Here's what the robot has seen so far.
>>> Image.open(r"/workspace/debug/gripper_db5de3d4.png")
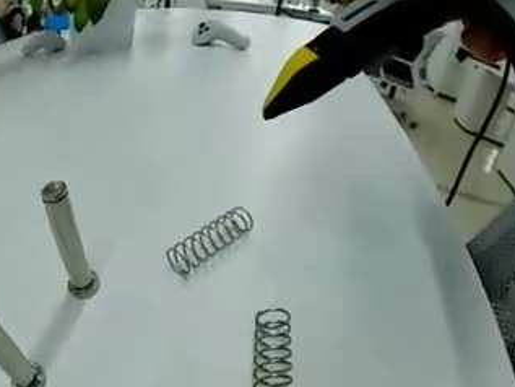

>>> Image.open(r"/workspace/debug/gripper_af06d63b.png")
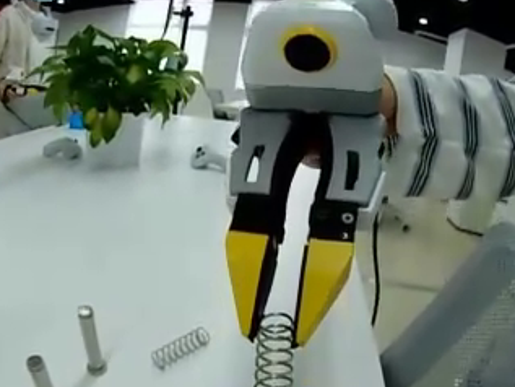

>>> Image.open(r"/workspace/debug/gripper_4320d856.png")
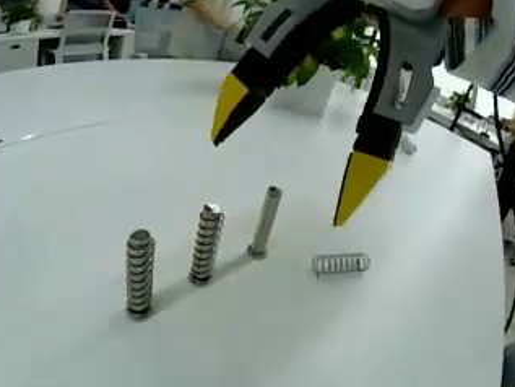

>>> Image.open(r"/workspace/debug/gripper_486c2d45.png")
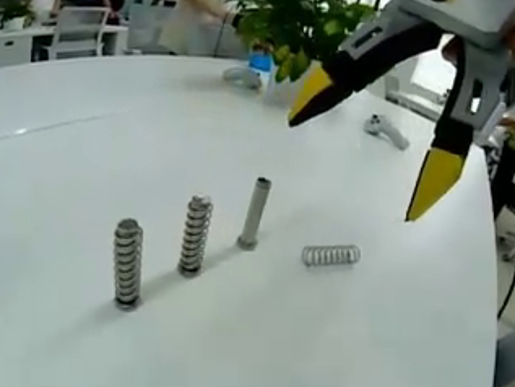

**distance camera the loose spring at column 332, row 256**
roughly 27.9 centimeters

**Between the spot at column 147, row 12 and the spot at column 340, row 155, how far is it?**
roughly 217.2 centimeters

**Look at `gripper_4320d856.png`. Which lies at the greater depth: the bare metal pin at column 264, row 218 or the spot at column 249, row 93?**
the bare metal pin at column 264, row 218

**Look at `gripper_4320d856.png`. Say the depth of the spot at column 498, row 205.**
roughly 64.6 centimeters

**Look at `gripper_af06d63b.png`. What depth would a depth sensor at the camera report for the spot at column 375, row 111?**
roughly 18.4 centimeters

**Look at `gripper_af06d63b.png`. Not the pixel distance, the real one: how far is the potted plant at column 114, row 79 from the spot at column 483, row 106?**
roughly 66.2 centimeters

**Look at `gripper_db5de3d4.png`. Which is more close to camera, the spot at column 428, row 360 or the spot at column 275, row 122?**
the spot at column 428, row 360

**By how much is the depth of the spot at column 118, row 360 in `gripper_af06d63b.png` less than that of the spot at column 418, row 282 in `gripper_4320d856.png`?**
5.8 centimeters

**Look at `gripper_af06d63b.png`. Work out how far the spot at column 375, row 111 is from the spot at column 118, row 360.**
roughly 25.8 centimeters

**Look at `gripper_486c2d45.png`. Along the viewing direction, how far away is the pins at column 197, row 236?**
roughly 21.5 centimeters

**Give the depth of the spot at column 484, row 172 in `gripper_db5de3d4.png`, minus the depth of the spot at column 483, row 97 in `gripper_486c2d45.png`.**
218.3 centimeters

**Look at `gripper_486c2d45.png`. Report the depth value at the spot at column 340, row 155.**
roughly 57.0 centimeters

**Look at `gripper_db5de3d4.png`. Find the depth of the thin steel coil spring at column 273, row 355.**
roughly 13.5 centimeters

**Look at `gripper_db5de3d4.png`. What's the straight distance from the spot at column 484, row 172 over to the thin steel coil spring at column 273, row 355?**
roughly 288.5 centimeters

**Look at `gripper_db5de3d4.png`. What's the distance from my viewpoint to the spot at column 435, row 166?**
roughly 225.0 centimeters

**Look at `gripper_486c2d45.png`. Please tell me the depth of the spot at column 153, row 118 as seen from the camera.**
roughly 51.5 centimeters

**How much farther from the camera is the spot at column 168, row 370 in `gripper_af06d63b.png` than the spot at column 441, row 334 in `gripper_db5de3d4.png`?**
8.6 centimeters

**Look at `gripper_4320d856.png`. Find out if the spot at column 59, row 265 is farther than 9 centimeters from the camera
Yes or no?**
yes

